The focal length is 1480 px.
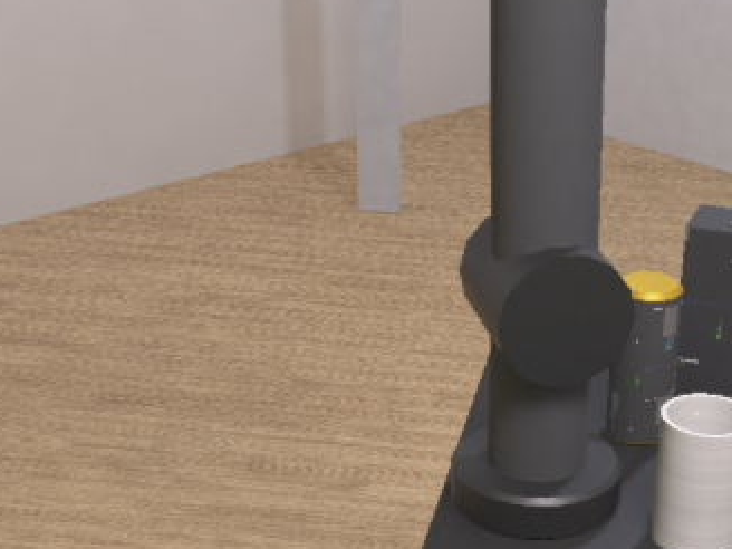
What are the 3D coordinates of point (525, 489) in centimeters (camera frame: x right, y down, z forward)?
(11.3, 15.3, 104.5)

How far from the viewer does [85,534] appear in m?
2.306

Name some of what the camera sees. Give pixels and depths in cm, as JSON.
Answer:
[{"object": "can", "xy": [646, 360], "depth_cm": 114.1}]

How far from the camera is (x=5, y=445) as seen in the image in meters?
2.575

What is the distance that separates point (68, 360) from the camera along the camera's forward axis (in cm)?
288.3

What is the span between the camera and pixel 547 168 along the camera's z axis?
966mm

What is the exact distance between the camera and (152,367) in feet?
9.358

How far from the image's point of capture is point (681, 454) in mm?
997

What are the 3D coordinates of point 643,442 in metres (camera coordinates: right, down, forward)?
(0.222, 0.134, 1.168)

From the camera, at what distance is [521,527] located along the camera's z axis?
104.1 cm

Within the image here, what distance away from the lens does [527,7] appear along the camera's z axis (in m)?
0.931
